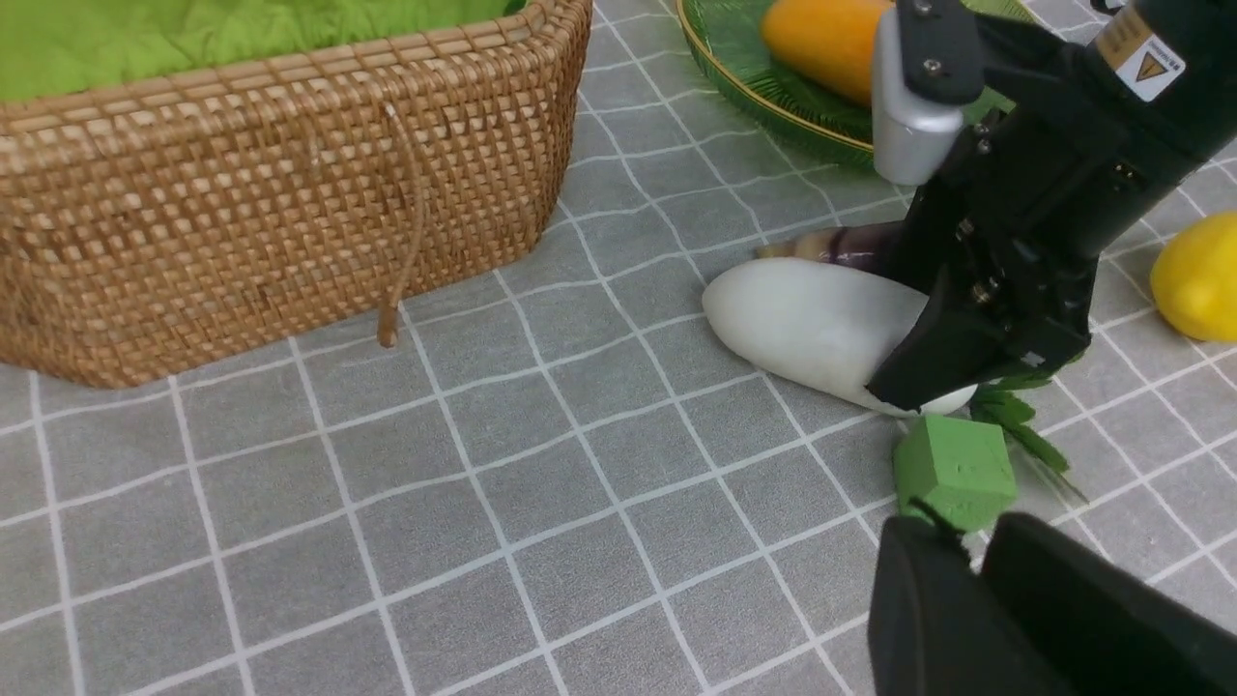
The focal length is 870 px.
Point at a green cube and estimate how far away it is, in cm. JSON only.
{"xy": [952, 469], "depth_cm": 34.7}
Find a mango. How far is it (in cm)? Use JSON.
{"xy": [821, 34], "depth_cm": 49.3}
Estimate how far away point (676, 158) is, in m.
0.507
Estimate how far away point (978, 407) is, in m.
0.401
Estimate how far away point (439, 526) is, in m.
0.339
